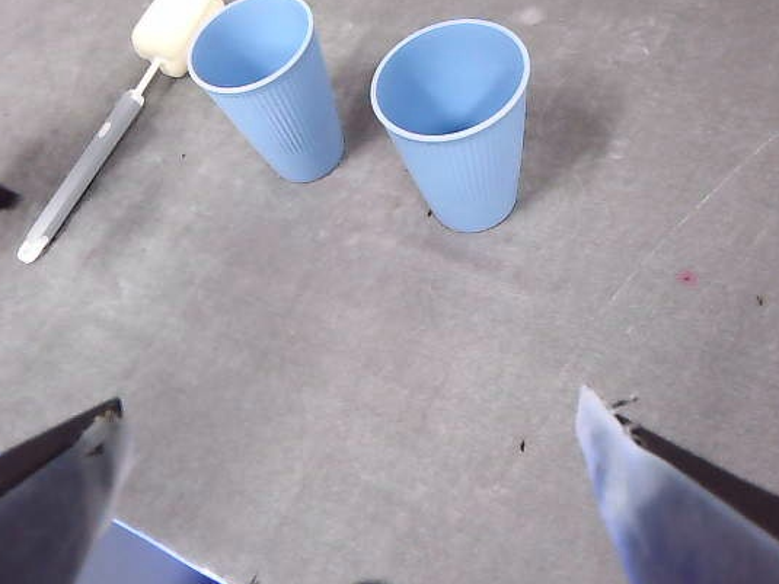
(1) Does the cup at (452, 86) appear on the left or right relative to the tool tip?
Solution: right
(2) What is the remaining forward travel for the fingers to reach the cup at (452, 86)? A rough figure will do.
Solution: 11 in
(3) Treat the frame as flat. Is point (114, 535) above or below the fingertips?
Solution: below
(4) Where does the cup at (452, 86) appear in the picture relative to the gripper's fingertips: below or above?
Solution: above
